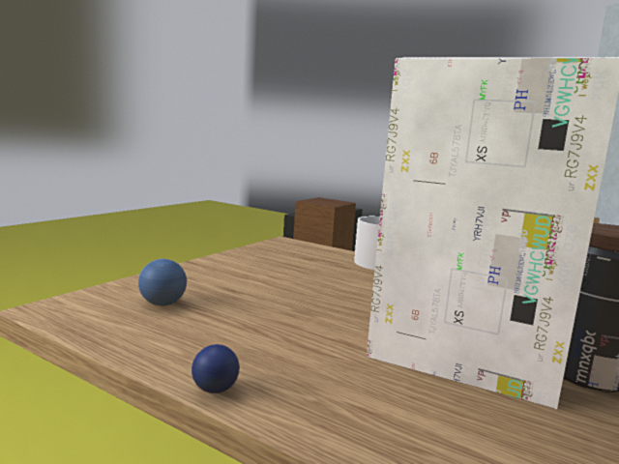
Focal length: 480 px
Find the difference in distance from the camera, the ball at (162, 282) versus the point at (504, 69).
about 16.7 centimeters

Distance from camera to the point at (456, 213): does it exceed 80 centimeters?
no

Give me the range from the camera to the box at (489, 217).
about 40.9 centimeters

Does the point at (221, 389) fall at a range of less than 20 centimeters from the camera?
no

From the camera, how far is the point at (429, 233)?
about 43.4 centimeters

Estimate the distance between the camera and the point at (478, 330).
about 42.9 centimeters

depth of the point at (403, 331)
about 46.0 centimeters

